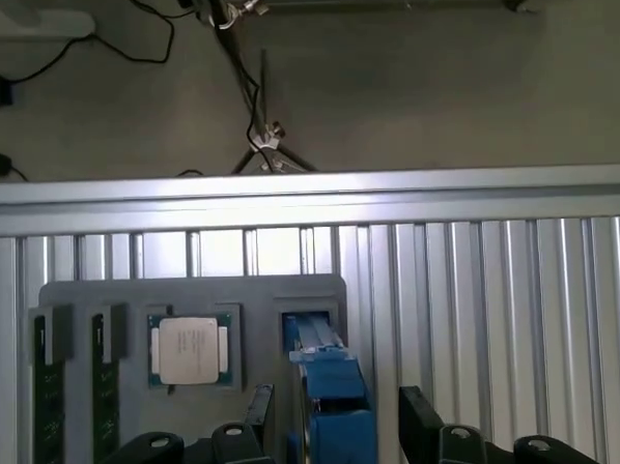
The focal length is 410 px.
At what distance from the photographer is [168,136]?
1108 millimetres

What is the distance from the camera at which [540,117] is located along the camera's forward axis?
45.05 inches

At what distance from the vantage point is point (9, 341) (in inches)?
10.71

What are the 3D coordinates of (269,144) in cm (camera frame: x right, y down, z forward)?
(-7.7, -16.4, 76.9)

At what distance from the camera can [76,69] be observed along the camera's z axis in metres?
1.114

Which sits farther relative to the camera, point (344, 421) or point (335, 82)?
point (335, 82)

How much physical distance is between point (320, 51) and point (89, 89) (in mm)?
644

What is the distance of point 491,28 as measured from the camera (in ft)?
3.811

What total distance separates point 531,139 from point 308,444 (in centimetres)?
123.0

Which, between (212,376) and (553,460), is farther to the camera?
(212,376)

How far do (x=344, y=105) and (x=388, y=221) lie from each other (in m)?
0.898

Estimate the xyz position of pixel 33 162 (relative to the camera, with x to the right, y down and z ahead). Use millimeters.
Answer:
(-750, -190, 1091)

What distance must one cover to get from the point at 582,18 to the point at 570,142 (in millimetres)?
370

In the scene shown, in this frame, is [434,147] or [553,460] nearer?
[553,460]

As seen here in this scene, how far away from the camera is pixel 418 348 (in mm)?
281

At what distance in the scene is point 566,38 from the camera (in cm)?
117.1

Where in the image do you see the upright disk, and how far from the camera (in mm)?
[333, 375], 122 mm

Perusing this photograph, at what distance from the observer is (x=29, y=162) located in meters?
1.091
